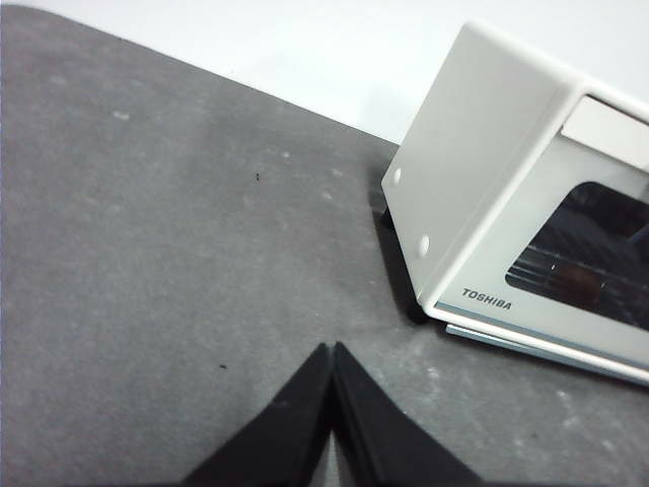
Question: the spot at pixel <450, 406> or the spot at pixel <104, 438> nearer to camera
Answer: the spot at pixel <104, 438>

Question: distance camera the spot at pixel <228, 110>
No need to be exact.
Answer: 58 centimetres

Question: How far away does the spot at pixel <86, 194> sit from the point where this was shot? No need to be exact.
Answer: 33 centimetres

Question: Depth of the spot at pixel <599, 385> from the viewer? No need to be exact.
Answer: 41 centimetres

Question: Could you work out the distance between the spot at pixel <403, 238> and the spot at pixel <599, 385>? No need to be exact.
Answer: 22 centimetres

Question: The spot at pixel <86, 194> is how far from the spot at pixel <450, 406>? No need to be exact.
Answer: 30 centimetres

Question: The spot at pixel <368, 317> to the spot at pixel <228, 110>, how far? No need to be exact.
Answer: 36 centimetres

